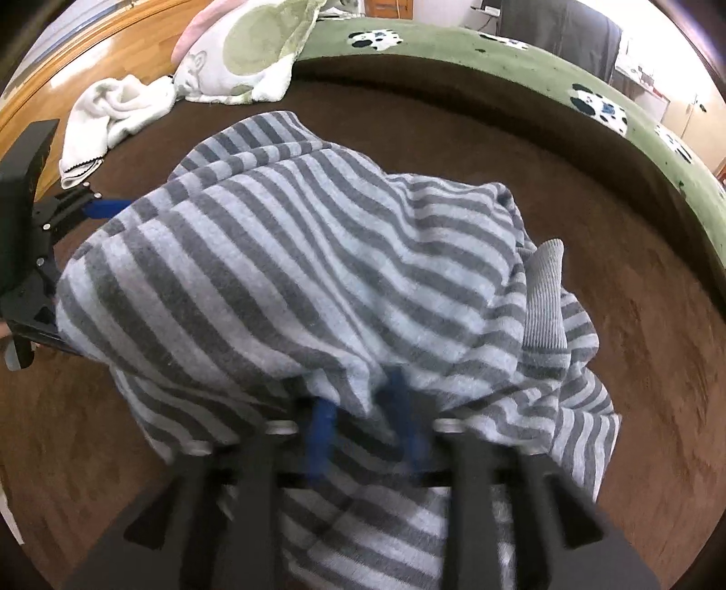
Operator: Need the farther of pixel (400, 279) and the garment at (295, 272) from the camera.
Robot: pixel (400, 279)
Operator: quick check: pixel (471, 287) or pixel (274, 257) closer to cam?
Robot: pixel (274, 257)
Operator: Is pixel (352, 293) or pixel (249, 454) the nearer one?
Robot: pixel (249, 454)
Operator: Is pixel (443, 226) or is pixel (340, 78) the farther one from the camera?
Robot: pixel (340, 78)
